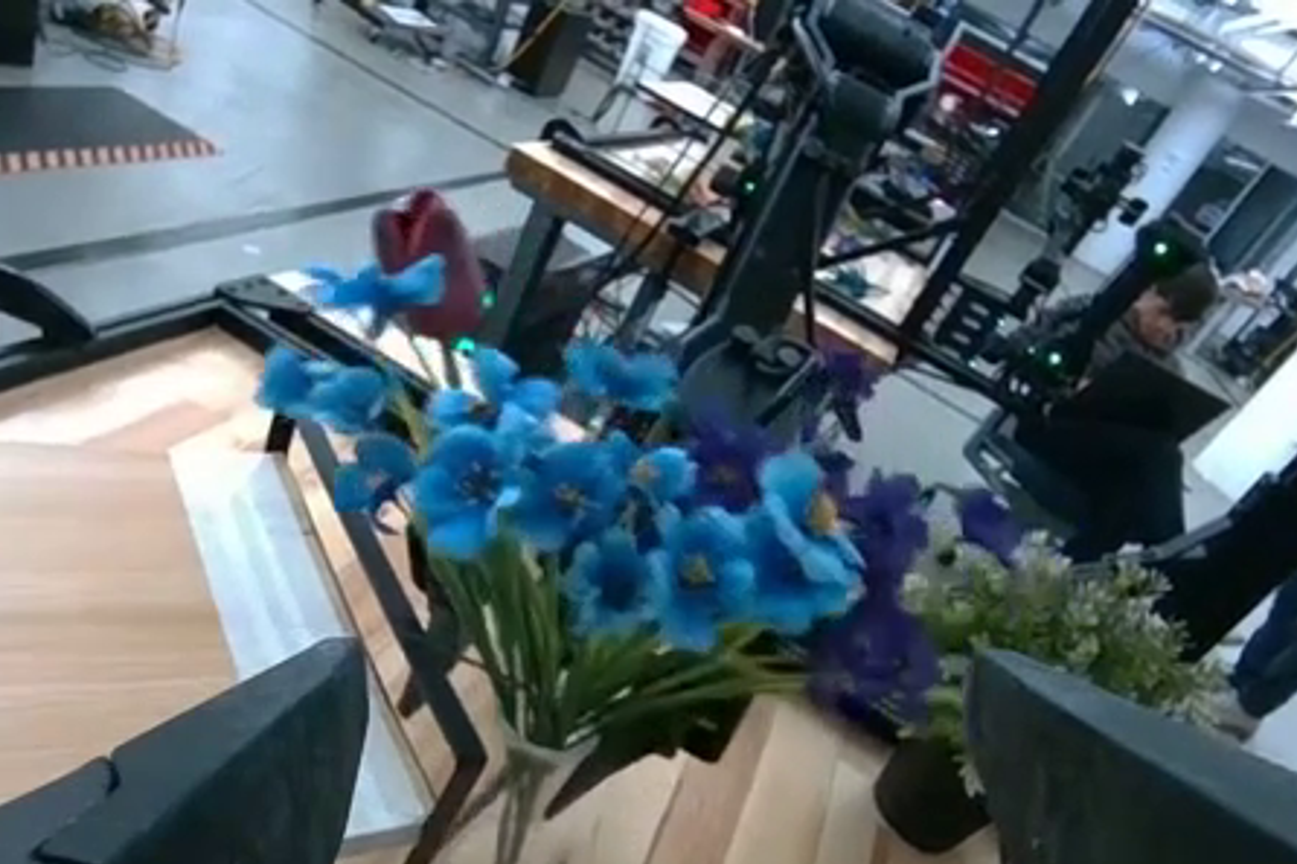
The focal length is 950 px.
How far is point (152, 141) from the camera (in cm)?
304.9
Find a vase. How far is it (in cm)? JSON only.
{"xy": [929, 810], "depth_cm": 62.0}
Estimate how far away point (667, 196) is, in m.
1.765
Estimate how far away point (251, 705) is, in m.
0.087
